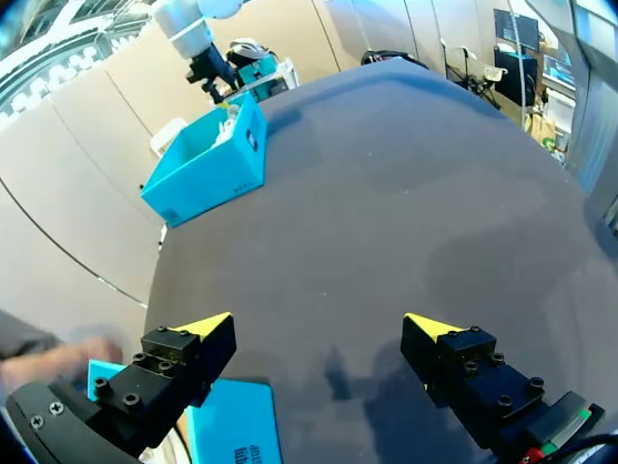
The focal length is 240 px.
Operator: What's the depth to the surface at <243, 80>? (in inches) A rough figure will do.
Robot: 64 in
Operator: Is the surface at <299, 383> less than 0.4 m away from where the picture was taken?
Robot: Yes
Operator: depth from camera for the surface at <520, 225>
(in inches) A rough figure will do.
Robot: 10 in
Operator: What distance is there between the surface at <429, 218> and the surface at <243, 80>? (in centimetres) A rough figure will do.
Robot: 195 cm
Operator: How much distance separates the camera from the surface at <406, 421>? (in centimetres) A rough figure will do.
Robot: 18 cm
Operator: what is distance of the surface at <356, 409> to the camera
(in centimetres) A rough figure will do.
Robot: 21 cm
